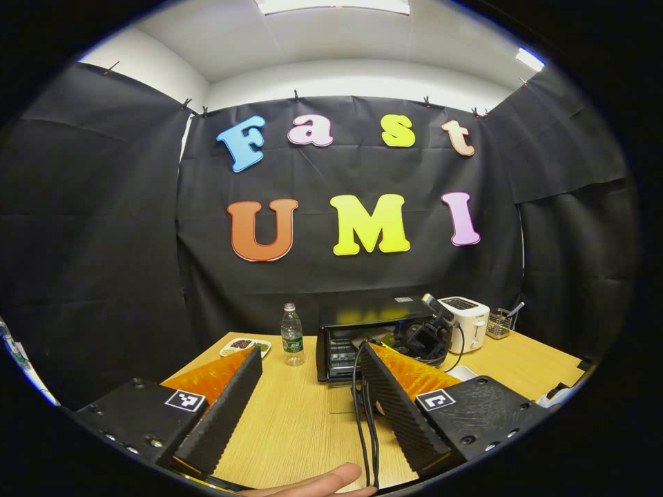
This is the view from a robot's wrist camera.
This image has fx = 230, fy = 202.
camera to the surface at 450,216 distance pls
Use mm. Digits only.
910
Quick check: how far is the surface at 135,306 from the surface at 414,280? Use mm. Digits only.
1117
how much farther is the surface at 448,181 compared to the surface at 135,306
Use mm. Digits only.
388
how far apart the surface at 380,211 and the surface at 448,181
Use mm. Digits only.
420
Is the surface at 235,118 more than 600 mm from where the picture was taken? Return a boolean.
True
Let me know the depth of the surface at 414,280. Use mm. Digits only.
871
